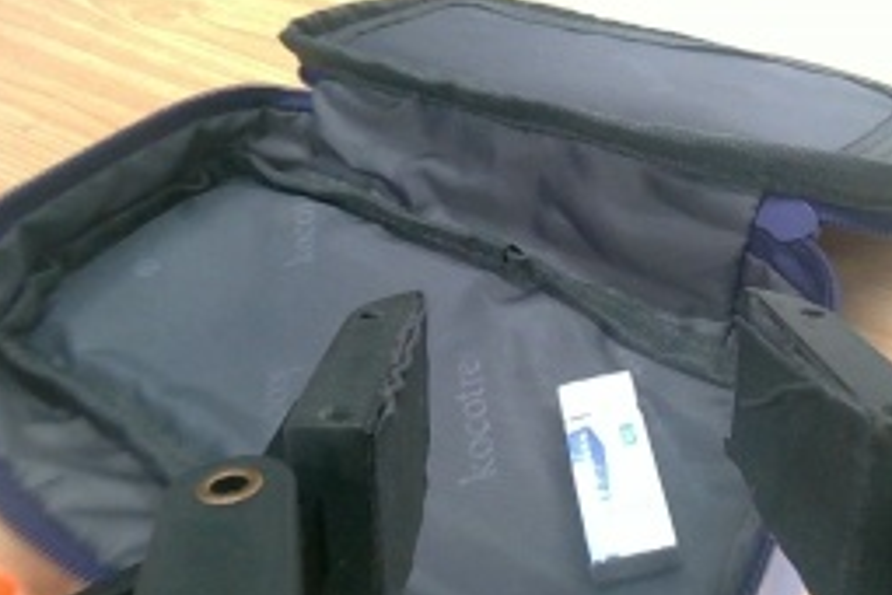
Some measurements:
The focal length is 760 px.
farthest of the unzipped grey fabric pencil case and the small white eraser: the unzipped grey fabric pencil case
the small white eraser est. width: 16 mm
